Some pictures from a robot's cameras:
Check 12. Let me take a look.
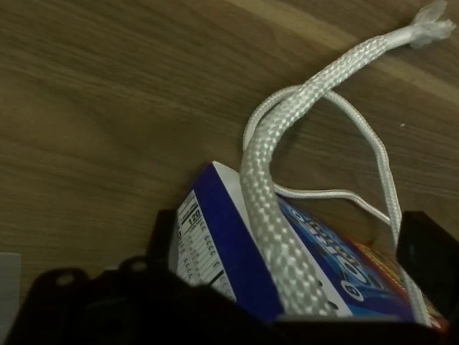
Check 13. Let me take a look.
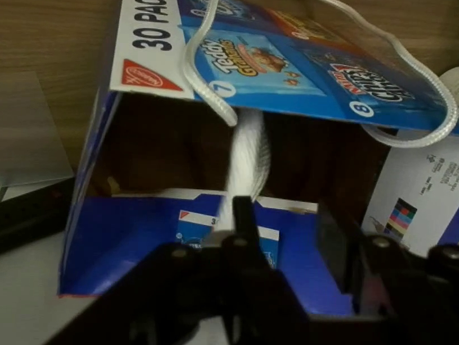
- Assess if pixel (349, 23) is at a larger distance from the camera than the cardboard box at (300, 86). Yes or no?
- Yes
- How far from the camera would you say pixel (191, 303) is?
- Roughly 11.7 cm
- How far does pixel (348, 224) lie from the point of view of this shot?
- Roughly 14.4 cm
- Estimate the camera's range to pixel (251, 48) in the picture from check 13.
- Roughly 25.0 cm
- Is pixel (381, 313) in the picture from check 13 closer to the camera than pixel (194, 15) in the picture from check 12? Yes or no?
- Yes
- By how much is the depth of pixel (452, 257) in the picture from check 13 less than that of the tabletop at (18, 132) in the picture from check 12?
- 11.2 cm
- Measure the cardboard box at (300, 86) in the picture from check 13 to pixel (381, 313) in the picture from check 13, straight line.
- Roughly 13.8 cm
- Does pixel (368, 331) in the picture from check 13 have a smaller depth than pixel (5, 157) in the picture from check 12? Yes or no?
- Yes
